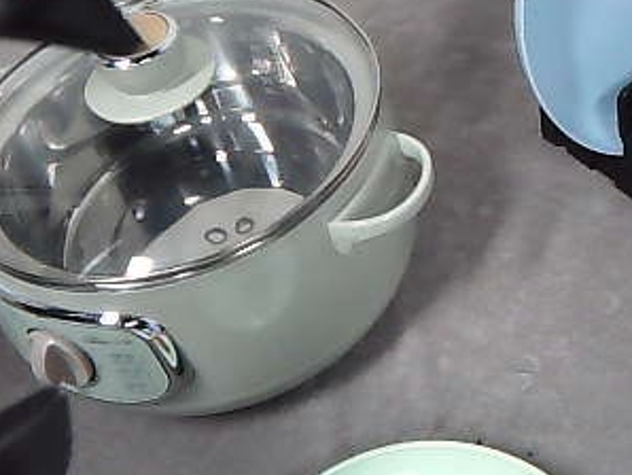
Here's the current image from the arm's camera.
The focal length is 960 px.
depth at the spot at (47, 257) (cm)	57.2
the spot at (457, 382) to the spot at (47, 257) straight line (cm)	24.5
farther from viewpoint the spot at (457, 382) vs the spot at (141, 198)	spot at (141, 198)
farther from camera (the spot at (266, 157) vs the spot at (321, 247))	spot at (266, 157)
